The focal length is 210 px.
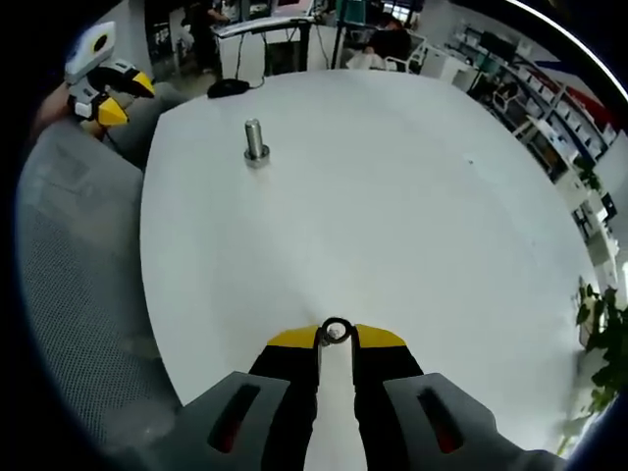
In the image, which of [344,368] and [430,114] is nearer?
[344,368]

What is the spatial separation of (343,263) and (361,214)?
68 millimetres

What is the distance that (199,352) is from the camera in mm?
155

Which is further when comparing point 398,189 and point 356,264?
point 398,189

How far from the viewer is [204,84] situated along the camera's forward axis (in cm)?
195.5

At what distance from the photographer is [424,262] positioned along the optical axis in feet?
0.746

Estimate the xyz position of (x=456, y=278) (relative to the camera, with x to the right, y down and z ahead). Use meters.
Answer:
(0.162, 0.055, 0.221)

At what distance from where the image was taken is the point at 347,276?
211 mm

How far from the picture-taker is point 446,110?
46.9 cm

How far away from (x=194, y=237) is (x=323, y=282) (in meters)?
0.160

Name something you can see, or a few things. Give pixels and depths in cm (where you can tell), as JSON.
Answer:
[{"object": "chair", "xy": [78, 274]}, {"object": "stud", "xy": [256, 140], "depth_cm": 23.5}, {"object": "small metal washer", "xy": [337, 332], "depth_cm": 12.3}]

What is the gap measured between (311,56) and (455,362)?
237.5cm

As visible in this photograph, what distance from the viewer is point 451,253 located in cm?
23.7

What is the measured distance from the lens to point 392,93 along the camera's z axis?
45.2 centimetres

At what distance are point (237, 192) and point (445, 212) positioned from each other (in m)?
0.290

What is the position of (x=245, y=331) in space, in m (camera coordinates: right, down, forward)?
(-0.079, 0.094, 0.174)

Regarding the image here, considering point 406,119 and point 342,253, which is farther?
point 406,119

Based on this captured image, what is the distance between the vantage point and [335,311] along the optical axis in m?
0.193
